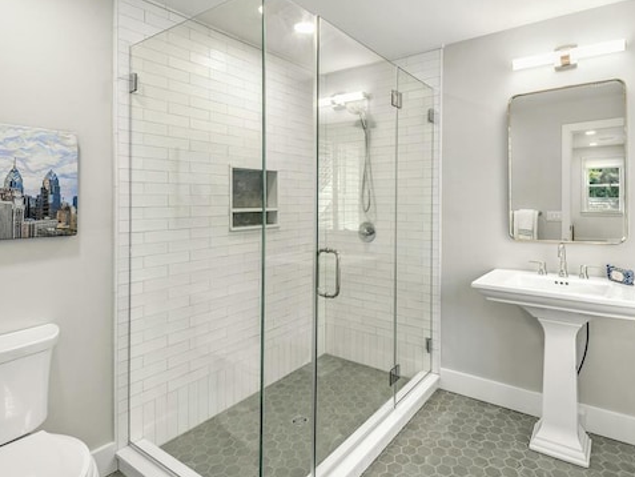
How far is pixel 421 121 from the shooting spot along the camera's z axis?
276 cm

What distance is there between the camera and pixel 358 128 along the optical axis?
7.26ft

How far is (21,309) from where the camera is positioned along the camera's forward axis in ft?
6.22

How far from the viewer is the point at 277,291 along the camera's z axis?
5.62ft

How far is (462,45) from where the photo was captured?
2722 millimetres

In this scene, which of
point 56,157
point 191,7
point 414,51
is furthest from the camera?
point 414,51

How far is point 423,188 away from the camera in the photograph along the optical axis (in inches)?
111

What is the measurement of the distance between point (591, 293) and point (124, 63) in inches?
113

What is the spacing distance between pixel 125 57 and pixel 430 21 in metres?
1.80

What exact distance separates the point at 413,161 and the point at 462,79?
0.70 meters

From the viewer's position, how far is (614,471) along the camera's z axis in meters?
1.90

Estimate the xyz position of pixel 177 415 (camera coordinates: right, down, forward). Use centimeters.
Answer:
(-75, 96, 218)

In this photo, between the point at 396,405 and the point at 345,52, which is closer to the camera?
the point at 345,52

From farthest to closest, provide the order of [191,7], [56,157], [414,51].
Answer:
[414,51] → [191,7] → [56,157]

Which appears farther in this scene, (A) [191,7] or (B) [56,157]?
(A) [191,7]

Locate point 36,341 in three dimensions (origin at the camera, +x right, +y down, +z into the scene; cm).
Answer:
(-122, 46, 182)

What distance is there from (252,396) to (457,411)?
1.59m

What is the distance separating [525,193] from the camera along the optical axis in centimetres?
246

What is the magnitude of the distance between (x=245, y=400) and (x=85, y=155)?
4.75 ft

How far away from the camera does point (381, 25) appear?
8.35 feet

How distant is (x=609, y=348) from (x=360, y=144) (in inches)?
77.4

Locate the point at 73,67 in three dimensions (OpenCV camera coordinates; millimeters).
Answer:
(-1170, -828, 2045)
